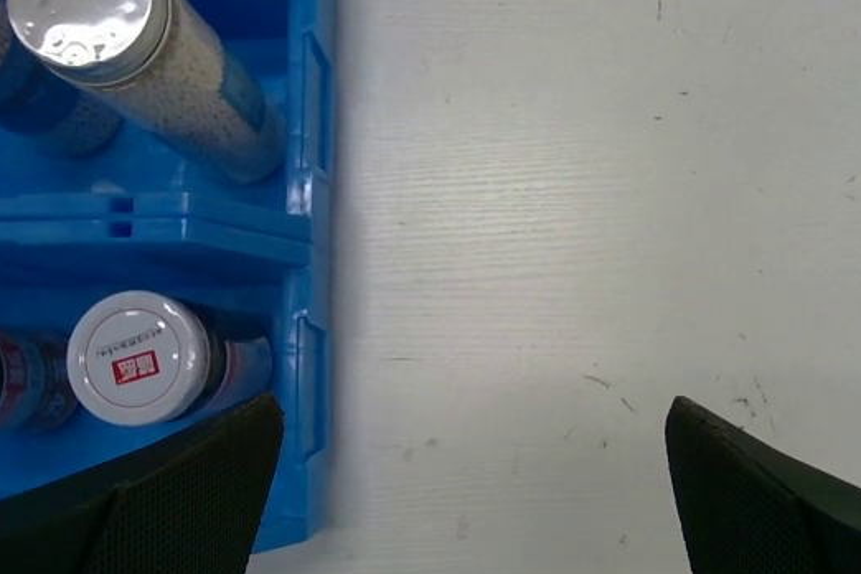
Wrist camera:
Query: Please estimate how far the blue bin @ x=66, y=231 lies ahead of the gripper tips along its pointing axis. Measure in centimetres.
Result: 12.8
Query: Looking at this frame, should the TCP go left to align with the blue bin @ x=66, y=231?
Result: Yes.
